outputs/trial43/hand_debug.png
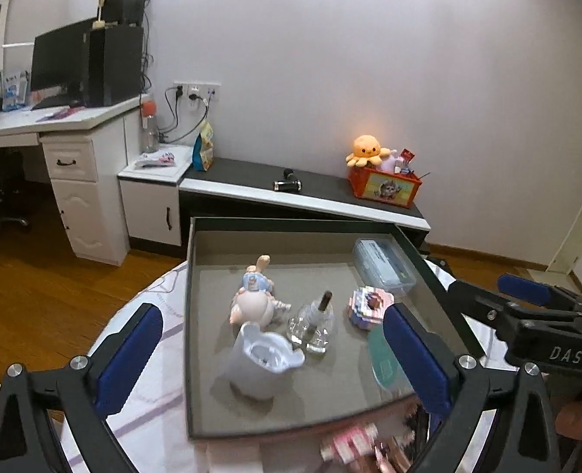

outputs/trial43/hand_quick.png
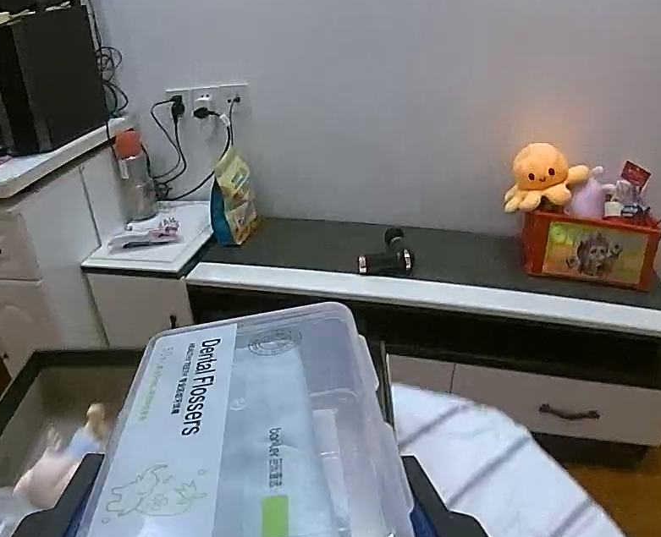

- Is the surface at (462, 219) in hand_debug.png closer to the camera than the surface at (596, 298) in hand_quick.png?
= Nope.
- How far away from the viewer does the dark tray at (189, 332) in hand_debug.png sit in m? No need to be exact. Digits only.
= 0.19
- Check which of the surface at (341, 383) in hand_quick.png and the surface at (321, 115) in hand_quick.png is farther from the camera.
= surface at (321, 115) in hand_quick.png
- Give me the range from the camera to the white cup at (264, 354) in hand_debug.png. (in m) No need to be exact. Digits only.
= 0.20
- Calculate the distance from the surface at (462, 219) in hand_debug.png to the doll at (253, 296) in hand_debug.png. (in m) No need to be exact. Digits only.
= 1.86
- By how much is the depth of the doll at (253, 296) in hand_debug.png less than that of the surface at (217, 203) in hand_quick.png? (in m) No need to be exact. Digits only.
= 1.06
